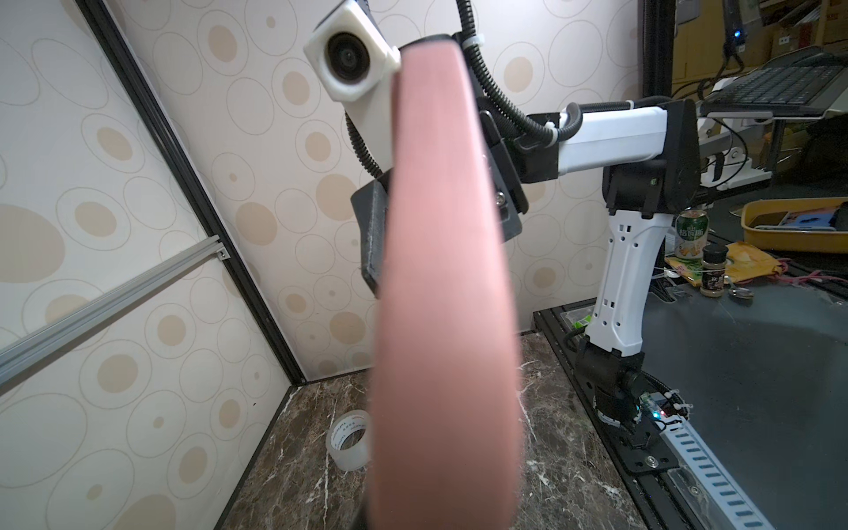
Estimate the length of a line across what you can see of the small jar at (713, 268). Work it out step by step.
True span: about 11.7 cm
Endpoints: (711, 297), (716, 243)
Span in the image = sqrt((716 - 711)^2 + (297 - 243)^2) = 54 px
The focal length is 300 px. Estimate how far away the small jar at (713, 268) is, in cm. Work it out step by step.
Distance from the camera = focal length * true span / span in the image = 300 * 11.7 / 54 = 65.0 cm
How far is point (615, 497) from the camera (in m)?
0.418
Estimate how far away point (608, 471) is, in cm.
44.7
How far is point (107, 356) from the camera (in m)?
0.490
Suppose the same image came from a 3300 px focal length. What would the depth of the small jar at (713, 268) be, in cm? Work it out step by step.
Distance from the camera = focal length * true span / span in the image = 3300 * 11.7 / 54 = 715.0 cm
